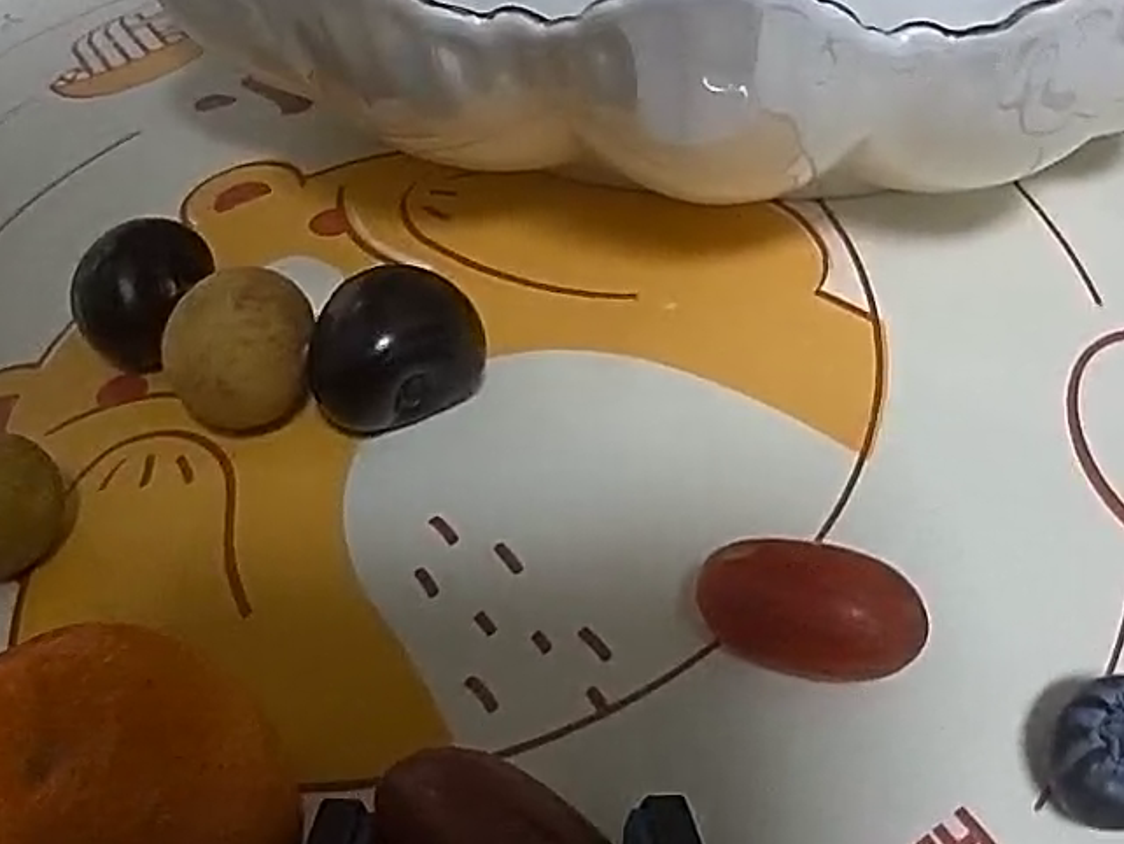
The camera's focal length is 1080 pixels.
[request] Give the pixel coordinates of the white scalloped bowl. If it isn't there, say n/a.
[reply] (1095, 41)
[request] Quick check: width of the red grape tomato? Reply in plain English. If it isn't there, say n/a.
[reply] I'd estimate 1.8 cm.
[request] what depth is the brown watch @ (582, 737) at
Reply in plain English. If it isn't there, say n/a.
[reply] n/a
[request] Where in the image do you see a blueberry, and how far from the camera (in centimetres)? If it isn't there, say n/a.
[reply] (1114, 729), 12.0 cm
